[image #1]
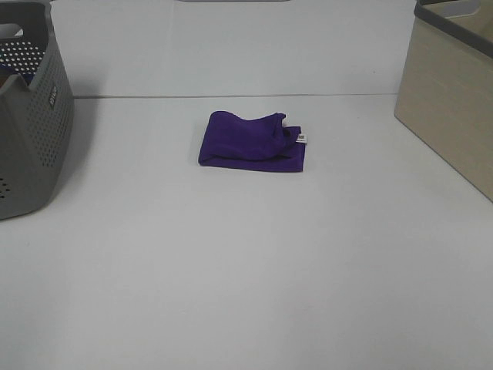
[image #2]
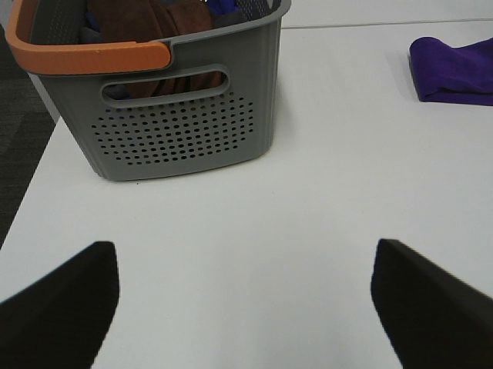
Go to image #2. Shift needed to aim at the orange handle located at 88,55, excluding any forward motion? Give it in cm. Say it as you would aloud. Twelve centimetres left; five centimetres up.
